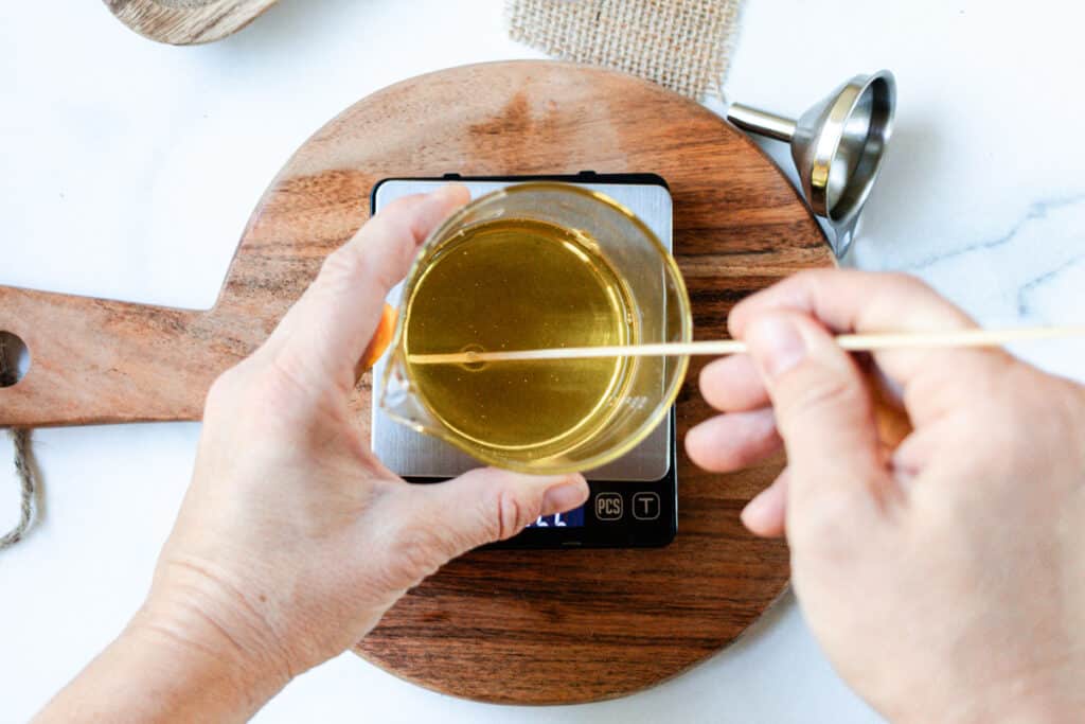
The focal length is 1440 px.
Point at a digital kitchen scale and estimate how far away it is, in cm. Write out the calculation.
Location: (615, 484)
Opposite edges: (497, 178), (591, 546)
Apparent size = sqrt((591 - 497)**2 + (546 - 178)**2) = 380 px
Real size ~ 12.2 cm
Distance from the camera = focal length * real size / apparent size = 1440 * 12.2 / 380 = 46.2 cm
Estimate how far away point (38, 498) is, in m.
0.528
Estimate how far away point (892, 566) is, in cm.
35.0
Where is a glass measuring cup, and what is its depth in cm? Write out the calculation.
Location: (536, 382)
Opposite edges: (412, 427), (662, 247)
Apparent size = sqrt((662 - 412)**2 + (427 - 247)**2) = 308 px
Real size ~ 8.9 cm
Distance from the camera = focal length * real size / apparent size = 1440 * 8.9 / 308 = 41.6 cm
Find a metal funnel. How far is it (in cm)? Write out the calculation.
Location: (835, 146)
Opposite edges: (833, 251), (842, 84)
Apparent size = sqrt((842 - 833)**2 + (251 - 84)**2) = 167 px
Real size ~ 5.7 cm
Distance from the camera = focal length * real size / apparent size = 1440 * 5.7 / 167 = 49.1 cm
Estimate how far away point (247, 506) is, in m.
0.394
